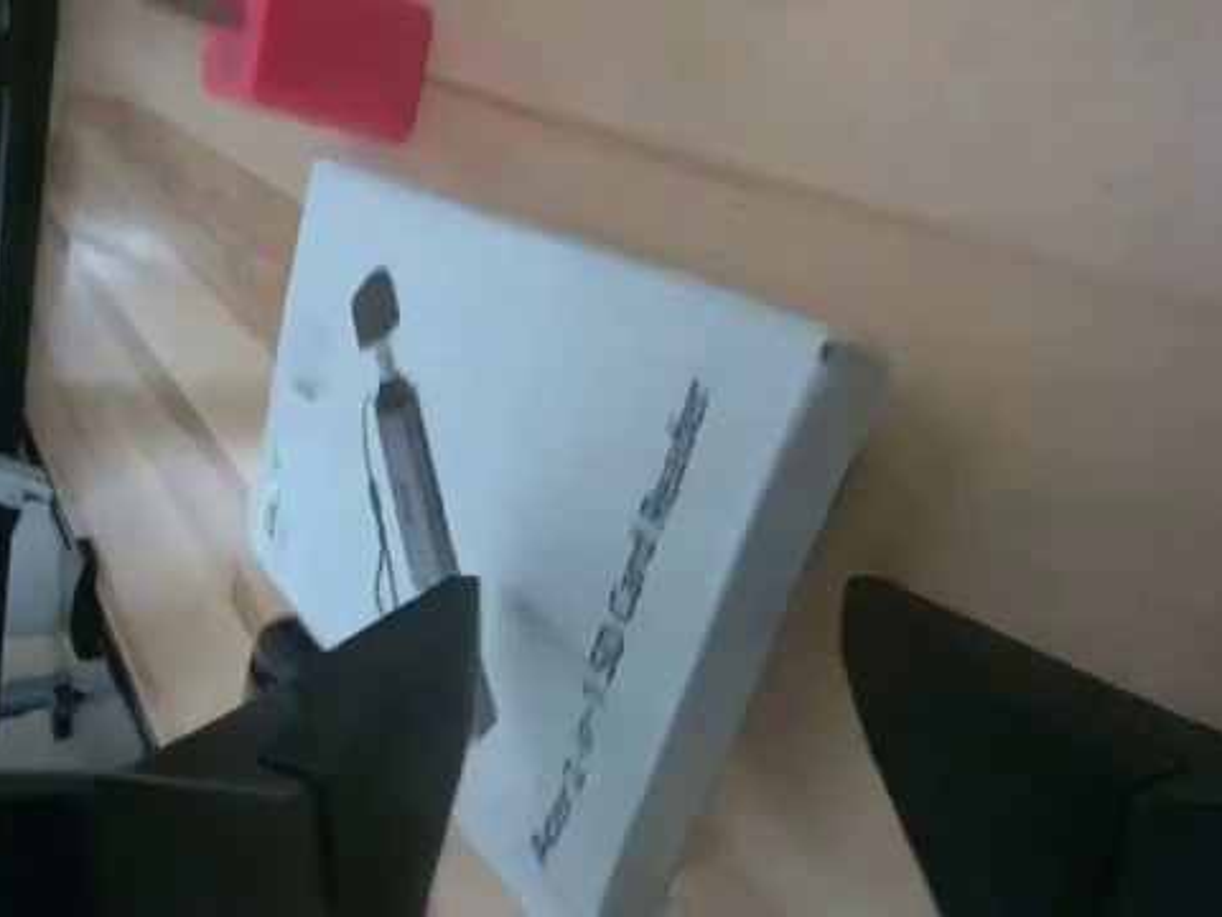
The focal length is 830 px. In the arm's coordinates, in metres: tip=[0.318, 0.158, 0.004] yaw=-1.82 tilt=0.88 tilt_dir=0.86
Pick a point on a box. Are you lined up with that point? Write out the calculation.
Box: pixel (568, 429)
Where the gripper would land if lowered vertically: (666, 606)
Offset right in the picture ≈ -0.006 m
Offset up in the picture ≈ 0.023 m
Picture right, in the arm's axes = (cos(yaw), sin(yaw)) = (cos(-1.82), sin(-1.82)) = (-0.247, -0.969)
Picture up, in the arm's axes = (-sin(yaw), cos(yaw)) = (0.969, -0.247)
Move = offset right × picture right + offset up × picture up = -0.006 × (-0.247, -0.969) + 0.023 × (0.969, -0.247) = (0.024, 0.000) m
New position = tip + move = (0.318, 0.158) + (0.024, 0.000) = (0.342, 0.158) m
Distance to move = √(0.024² + 0.000²) = 0.024 m
Lined up (within 0.02 m)? 0.024 ≥ 0.02, so no
